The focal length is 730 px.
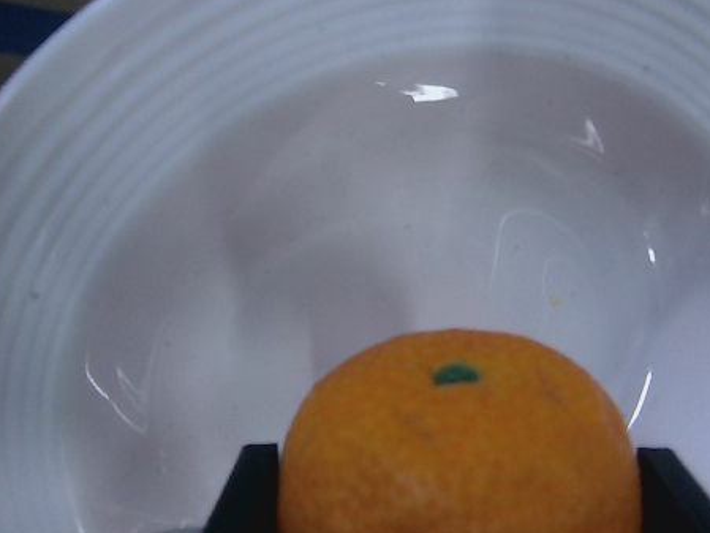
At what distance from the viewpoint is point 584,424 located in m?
0.129

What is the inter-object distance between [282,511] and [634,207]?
10.1 centimetres

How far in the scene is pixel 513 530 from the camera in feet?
0.381

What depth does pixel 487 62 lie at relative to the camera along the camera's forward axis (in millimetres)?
137

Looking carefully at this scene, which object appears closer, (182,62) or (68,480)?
(182,62)

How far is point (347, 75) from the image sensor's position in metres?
0.133

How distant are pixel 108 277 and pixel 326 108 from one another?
0.052 metres

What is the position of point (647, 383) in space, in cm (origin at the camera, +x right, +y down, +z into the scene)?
(7.7, 3.1, 19.1)

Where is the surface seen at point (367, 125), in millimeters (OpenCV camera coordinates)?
(2, -28, 143)

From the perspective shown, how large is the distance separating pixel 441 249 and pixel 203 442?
70 millimetres

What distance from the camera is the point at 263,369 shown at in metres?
0.173

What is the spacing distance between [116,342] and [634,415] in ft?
0.436

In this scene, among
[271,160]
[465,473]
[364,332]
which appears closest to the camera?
[465,473]

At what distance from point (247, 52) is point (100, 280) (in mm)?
51

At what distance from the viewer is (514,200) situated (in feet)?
0.544

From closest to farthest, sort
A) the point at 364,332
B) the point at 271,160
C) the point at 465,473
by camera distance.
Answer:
1. the point at 465,473
2. the point at 271,160
3. the point at 364,332

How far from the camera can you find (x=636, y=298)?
0.593 feet

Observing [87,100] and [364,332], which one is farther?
[364,332]

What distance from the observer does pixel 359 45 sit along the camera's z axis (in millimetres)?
129

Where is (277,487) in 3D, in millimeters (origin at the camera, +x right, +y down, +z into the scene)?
(-15, 42, 144)

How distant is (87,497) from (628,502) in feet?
0.352

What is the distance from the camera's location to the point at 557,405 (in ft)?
0.430

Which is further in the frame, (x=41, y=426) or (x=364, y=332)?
(x=364, y=332)
